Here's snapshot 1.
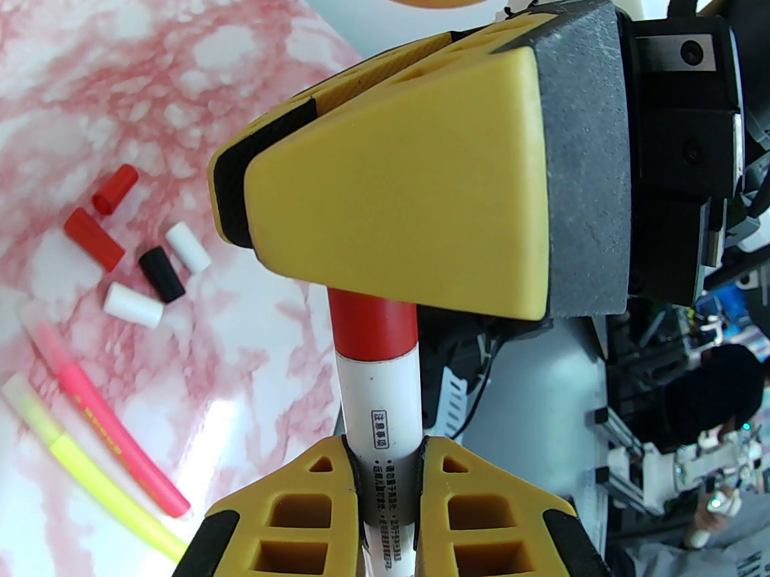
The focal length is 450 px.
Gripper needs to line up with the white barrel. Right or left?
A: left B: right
A
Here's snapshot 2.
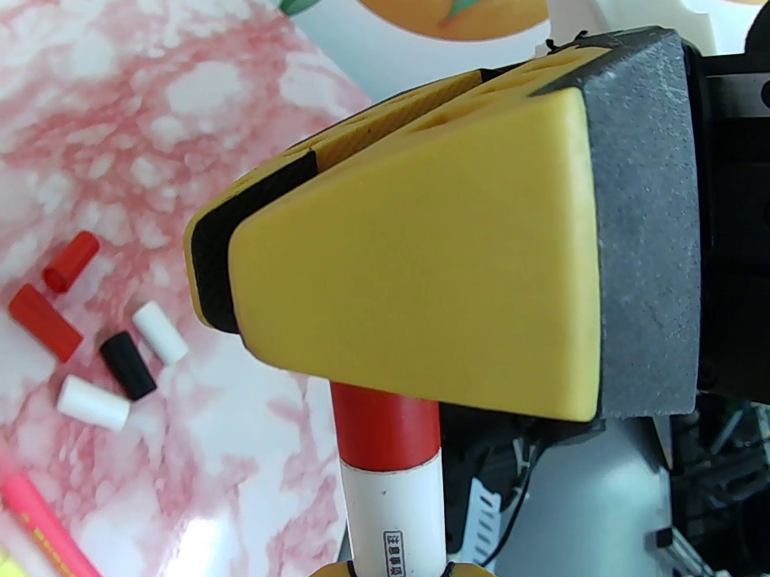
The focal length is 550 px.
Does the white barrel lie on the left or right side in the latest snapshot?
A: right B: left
B
